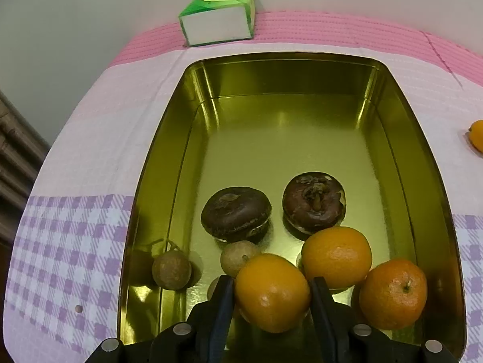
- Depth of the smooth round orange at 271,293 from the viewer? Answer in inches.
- Roughly 4.0 in from the viewpoint.
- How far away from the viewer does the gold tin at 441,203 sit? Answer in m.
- About 0.115 m.
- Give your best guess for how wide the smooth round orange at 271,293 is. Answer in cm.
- Approximately 3.7 cm.
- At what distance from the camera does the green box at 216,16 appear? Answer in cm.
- Roughly 23.8 cm from the viewpoint.
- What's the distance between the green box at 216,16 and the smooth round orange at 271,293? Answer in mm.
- It comes to 337 mm.
